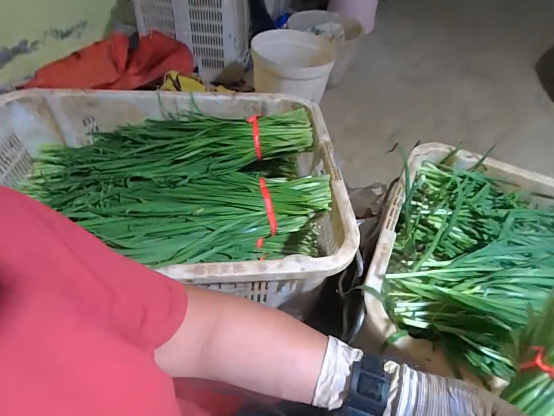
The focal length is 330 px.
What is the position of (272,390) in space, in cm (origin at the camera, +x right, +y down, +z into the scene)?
(-0.4, 18.1, 33.0)

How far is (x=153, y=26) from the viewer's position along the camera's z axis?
1168 millimetres

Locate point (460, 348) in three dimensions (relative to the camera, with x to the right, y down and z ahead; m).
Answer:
(0.254, 0.194, 0.463)

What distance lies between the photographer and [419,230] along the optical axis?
0.596 meters

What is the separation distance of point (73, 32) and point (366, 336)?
1605 mm

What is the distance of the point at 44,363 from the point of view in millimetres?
176

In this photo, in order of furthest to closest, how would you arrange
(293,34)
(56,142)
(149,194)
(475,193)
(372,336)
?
(293,34) > (56,142) > (475,193) > (149,194) > (372,336)

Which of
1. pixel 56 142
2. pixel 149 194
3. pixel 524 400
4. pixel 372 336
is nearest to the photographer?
pixel 524 400

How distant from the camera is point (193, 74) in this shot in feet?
4.059

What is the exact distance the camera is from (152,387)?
0.224 m

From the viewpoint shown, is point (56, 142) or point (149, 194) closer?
point (149, 194)

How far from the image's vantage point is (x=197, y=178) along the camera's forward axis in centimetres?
65.4

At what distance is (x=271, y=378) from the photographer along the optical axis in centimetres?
32.2

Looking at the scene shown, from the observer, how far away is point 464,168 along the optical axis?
714 mm

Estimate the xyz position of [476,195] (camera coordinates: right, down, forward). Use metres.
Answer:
(0.390, -0.025, 0.652)

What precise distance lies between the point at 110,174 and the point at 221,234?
264 mm

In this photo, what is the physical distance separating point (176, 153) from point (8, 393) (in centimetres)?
57.7

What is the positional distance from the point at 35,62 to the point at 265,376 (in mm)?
1518

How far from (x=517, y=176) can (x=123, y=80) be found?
1299mm

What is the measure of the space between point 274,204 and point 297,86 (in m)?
0.692

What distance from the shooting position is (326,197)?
57.2 centimetres

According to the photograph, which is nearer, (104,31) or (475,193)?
(475,193)

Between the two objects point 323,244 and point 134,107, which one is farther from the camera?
point 134,107
